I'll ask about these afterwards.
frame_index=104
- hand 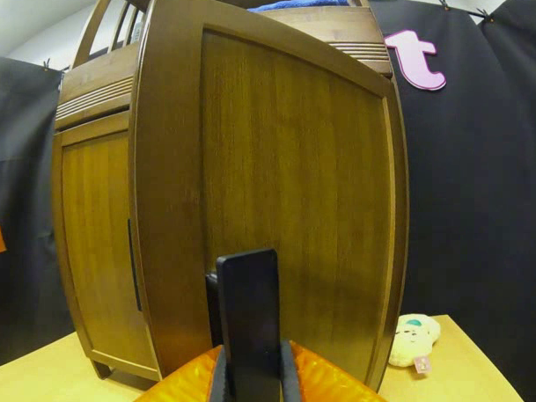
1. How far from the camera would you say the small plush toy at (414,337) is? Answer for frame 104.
36.1 cm
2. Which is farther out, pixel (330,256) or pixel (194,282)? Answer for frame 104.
Pixel (330,256)
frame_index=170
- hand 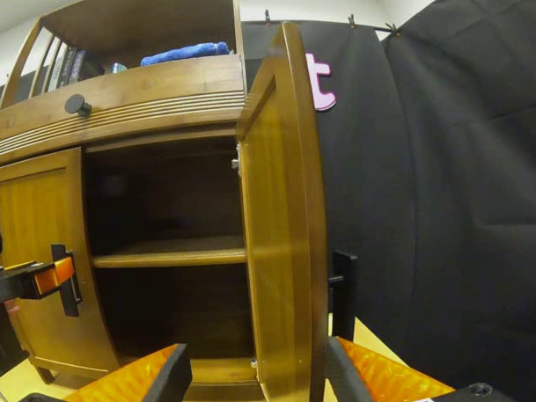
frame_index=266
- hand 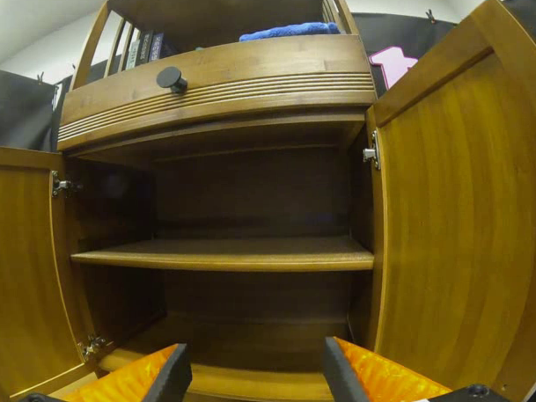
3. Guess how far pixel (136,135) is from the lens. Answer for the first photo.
10.0 cm
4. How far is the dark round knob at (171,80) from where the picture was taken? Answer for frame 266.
37.7 cm
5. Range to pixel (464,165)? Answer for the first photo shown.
63.6 cm
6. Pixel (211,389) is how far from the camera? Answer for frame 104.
8.7 cm
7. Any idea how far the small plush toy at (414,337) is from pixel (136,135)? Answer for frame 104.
48.0 cm
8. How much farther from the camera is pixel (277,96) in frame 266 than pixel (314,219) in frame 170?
23.6 cm
